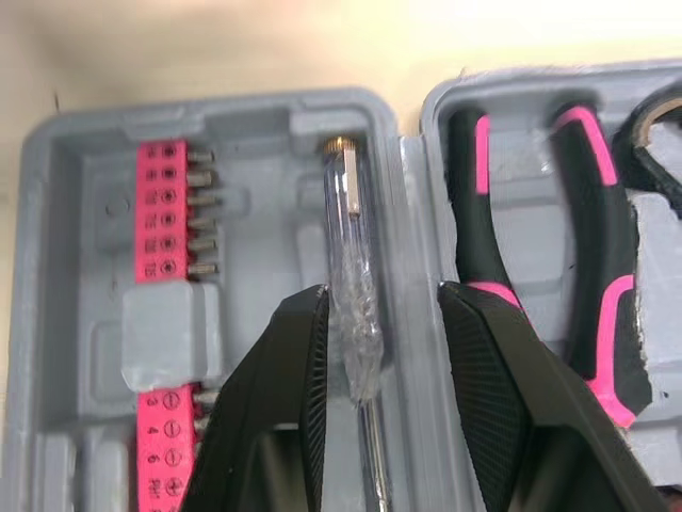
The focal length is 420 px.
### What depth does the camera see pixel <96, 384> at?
13.1 cm

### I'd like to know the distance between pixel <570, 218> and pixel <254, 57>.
13.3 cm

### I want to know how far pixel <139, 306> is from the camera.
12.3 cm

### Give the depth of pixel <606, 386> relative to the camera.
11.6 cm

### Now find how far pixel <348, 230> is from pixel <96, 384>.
9.4 cm

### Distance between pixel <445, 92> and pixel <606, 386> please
10.2 cm

